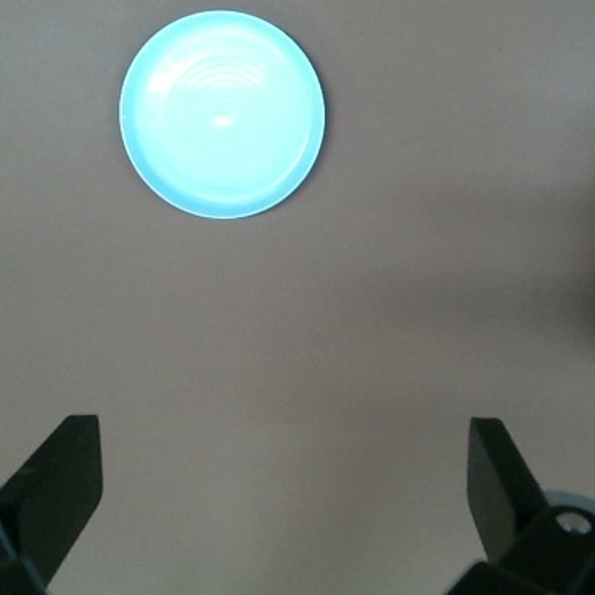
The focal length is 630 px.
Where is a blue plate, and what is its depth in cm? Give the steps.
Position in the image: (219, 106)
Opposite edges: (119, 114), (324, 114)
Apparent size = 324 - 119 = 205 px
Real size ~ 18.4 cm
Depth = focal length * real size / apparent size = 630 * 18.4 / 205 = 56.5 cm
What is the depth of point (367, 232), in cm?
59.3
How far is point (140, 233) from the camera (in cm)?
59.5
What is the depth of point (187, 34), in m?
0.56
